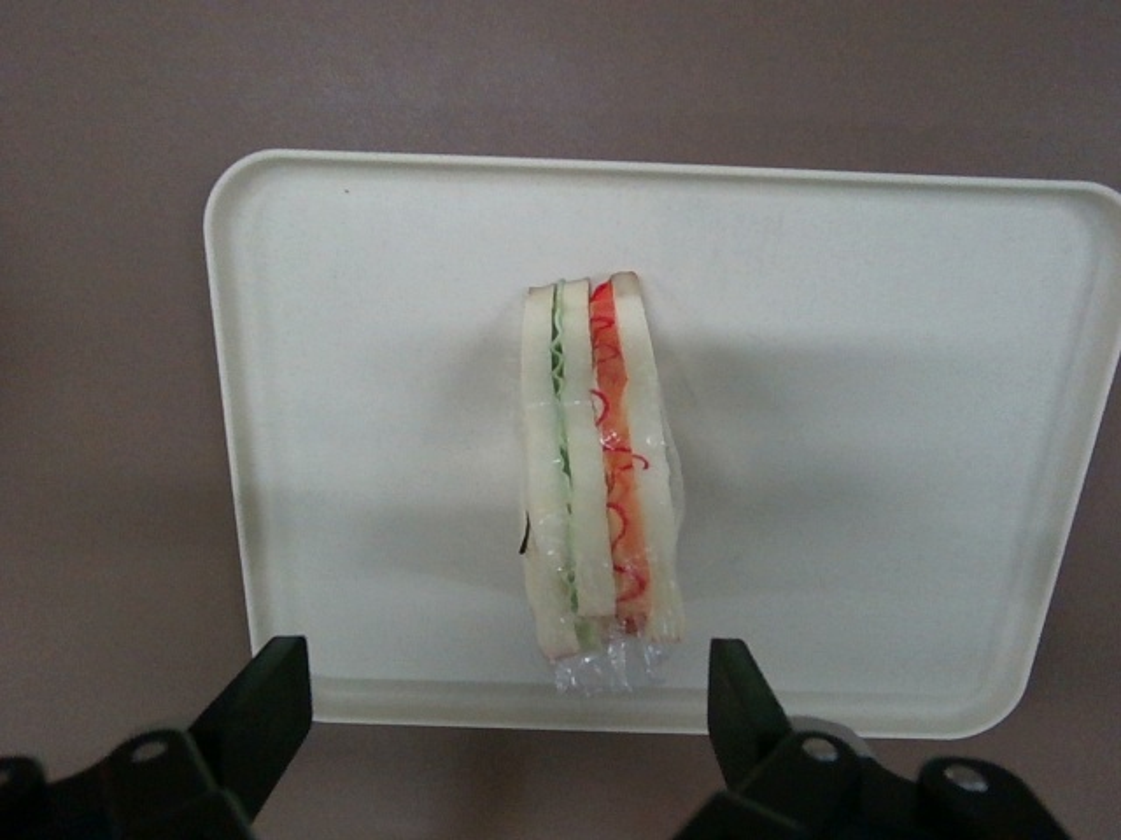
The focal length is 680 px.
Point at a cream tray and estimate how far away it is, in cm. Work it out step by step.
Position in the image: (351, 350)
Edges: (226, 433), (1085, 464)
Size in pixels = √((1085 - 226)² + (464 - 433)²) = 860 px
True size ≈ 38.1 cm
Depth = focal length × true size / size in pixels = 680 × 38.1 / 860 = 30.1 cm
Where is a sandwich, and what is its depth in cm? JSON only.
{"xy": [596, 476], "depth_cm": 23.4}
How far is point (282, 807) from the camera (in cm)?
36.6
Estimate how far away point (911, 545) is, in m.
0.32
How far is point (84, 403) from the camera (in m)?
0.30
